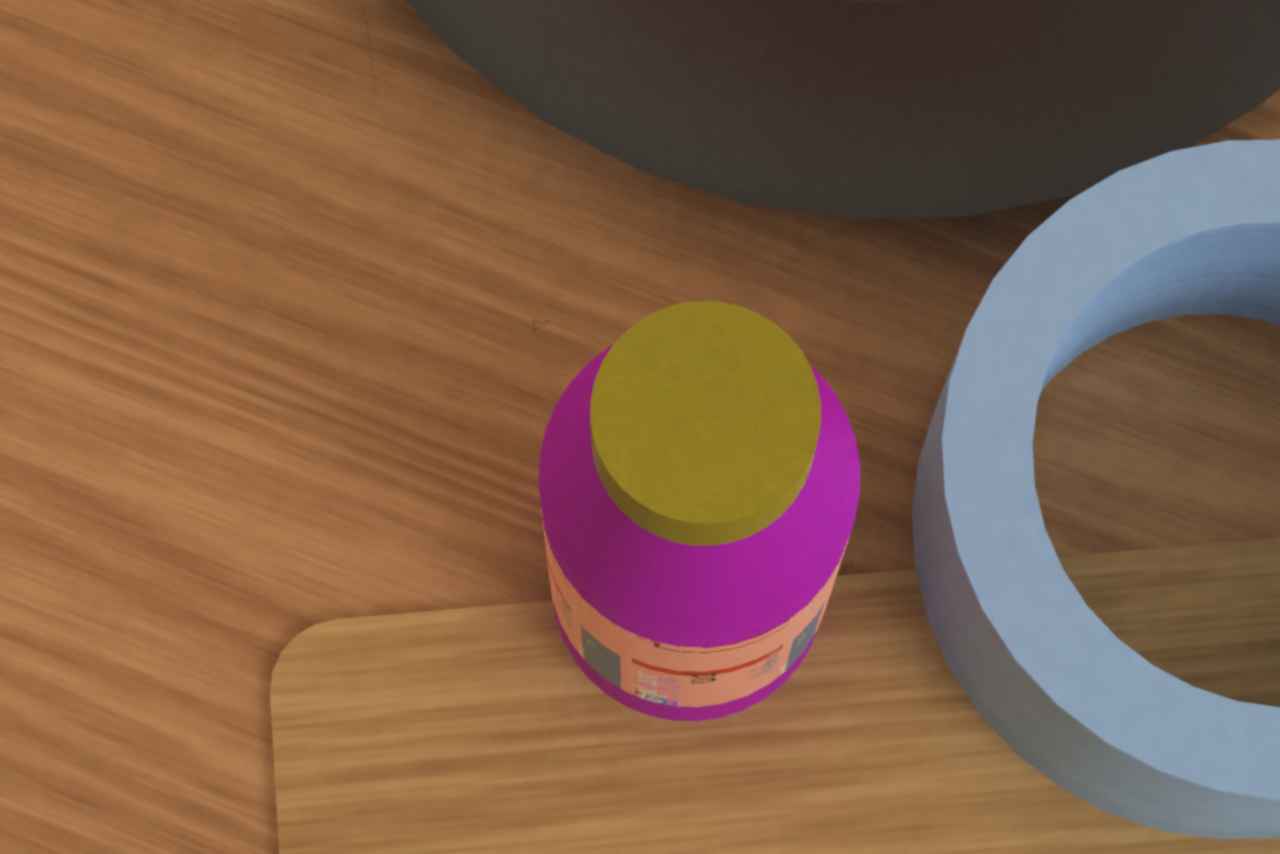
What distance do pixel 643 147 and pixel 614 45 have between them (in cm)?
2.1

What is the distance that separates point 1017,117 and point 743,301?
2.20 inches

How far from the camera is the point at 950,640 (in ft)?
1.542

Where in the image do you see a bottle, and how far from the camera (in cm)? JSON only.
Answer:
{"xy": [696, 510], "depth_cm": 37.4}

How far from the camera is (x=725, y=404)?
0.377 meters

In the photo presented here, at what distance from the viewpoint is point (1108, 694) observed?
0.431m

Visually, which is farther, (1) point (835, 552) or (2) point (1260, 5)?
(2) point (1260, 5)

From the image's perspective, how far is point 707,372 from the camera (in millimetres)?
379

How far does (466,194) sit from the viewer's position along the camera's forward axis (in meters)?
0.504

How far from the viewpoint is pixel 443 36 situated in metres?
0.492

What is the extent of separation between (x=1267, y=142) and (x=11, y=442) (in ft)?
0.699

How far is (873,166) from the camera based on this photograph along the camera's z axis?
488 mm

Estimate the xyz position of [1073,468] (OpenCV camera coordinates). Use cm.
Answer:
(7.3, 0.7, 49.1)

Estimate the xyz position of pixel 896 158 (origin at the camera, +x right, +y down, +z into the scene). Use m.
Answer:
(0.043, -0.045, 0.489)

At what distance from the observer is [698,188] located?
0.485 meters

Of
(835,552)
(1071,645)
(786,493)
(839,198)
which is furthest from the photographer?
(839,198)

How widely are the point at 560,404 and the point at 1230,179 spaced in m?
0.117

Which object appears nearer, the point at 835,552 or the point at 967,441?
the point at 835,552
